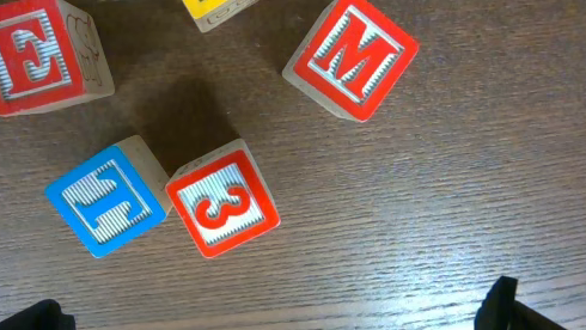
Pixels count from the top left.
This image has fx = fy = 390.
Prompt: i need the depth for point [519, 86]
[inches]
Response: approximately 6.7 in

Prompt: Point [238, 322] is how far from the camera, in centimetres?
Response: approximately 17.2 cm

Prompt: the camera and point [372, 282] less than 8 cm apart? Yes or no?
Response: no

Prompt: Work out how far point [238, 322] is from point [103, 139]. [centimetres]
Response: approximately 9.9 cm

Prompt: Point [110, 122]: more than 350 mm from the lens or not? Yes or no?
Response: no

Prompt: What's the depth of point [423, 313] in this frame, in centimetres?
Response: approximately 18.5 cm

